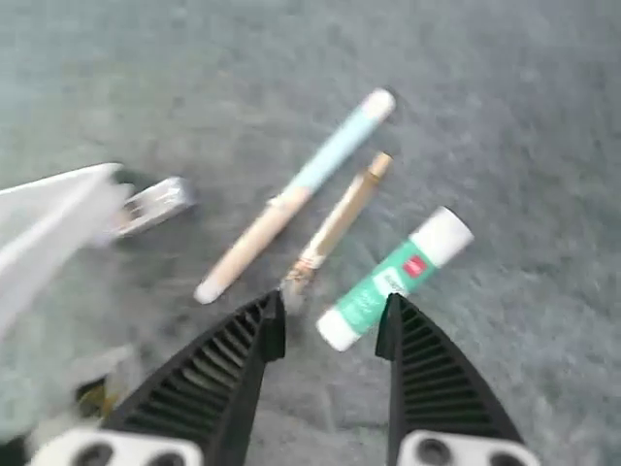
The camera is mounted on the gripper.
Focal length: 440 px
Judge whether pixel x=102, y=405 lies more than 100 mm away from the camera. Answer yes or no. yes
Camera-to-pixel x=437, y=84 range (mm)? Estimated at 225 mm.
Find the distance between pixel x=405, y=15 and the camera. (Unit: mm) 236 mm from the camera.
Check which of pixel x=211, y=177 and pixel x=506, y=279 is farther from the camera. Pixel x=211, y=177 sits farther back.
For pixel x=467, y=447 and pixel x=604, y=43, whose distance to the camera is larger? That would be pixel x=604, y=43.
